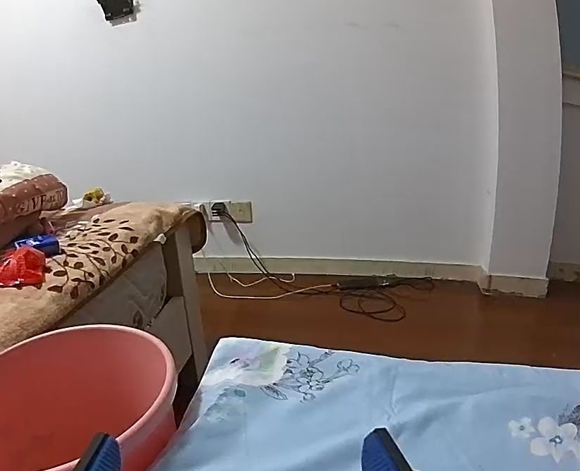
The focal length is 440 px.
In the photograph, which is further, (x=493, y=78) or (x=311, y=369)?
(x=493, y=78)

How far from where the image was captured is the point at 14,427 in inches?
13.72

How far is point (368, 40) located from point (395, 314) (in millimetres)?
1038

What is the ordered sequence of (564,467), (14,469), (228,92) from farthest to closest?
(228,92)
(14,469)
(564,467)

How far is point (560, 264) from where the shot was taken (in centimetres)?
174.2

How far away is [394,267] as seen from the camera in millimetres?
1781

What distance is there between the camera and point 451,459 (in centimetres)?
26.6

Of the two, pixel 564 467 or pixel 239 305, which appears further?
pixel 239 305

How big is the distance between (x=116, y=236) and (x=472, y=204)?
1392 mm

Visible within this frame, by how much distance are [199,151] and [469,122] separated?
1.094 meters

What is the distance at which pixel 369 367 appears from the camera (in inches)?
14.29

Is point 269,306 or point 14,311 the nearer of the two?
point 14,311

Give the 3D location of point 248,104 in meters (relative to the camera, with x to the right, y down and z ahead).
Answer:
(-0.156, -0.532, 1.685)

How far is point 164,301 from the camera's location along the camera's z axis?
0.979m

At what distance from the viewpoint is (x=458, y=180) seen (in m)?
1.651

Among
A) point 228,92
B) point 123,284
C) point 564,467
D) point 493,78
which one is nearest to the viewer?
point 564,467

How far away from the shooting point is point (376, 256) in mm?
1794

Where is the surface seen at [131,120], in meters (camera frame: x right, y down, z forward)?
(-0.667, -0.527, 1.768)

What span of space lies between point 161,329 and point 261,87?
110.1 centimetres

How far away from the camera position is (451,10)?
4.756 feet

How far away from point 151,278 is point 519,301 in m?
1.420

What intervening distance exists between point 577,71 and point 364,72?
0.950 m

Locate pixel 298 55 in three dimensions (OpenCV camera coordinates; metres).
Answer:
(0.045, -0.710, 1.601)
